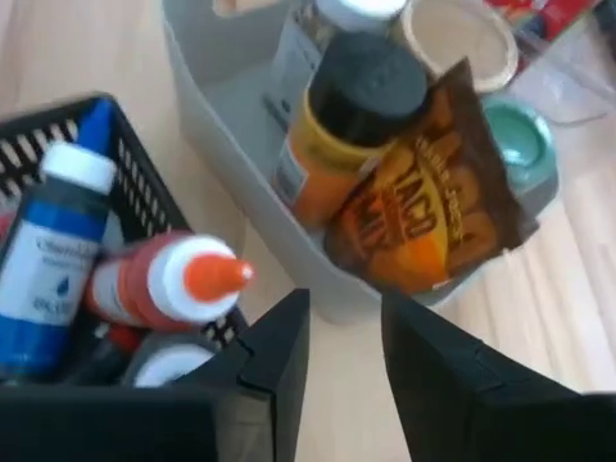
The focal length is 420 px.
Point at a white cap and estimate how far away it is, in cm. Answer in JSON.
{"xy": [75, 164], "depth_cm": 17.1}
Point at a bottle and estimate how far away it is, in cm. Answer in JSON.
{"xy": [26, 313], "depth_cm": 16.0}
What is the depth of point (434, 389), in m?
0.07
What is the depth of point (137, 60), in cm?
26.6
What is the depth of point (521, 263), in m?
0.29
